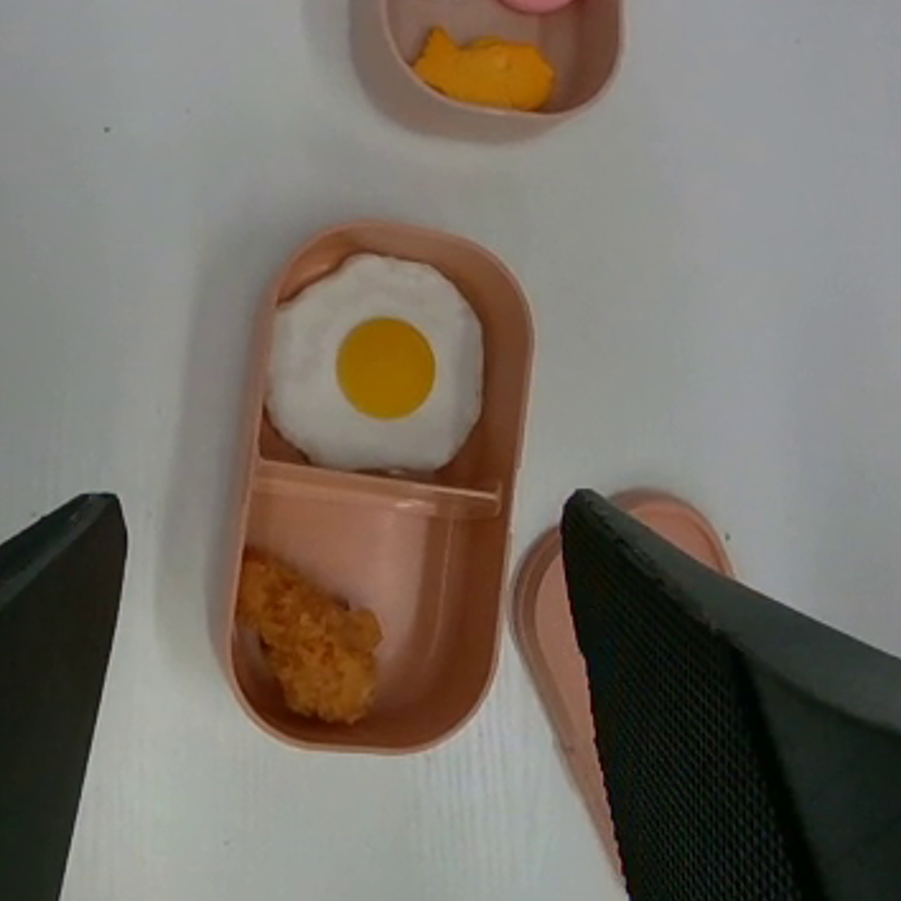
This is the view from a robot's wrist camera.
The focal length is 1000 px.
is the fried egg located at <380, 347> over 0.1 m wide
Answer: no
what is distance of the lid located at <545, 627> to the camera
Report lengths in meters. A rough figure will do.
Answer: 0.41 m
